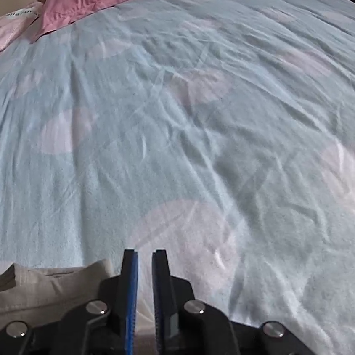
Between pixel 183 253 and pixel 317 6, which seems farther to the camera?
pixel 317 6

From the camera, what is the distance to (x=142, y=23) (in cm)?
41.5

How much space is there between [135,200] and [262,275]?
0.345 feet

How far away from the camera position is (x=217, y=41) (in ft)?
1.065

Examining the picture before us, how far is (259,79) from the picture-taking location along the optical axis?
0.852ft

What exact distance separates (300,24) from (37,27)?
69.5 cm

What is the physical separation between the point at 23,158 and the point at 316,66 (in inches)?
14.20

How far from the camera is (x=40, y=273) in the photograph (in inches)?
5.71

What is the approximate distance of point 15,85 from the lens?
0.359 meters

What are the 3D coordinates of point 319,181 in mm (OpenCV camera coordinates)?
(108, 2, 176)

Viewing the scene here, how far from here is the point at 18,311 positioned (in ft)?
0.428

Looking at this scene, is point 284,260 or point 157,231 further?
point 157,231

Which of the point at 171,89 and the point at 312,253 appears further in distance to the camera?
the point at 171,89

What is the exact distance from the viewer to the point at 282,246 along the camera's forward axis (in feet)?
0.500

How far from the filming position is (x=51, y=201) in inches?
7.93

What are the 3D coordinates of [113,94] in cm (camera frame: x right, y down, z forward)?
(-7.1, -9.7, 28.0)

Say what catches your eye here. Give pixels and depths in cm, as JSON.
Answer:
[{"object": "pale blue bedspread", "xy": [189, 124], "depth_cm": 23.2}]
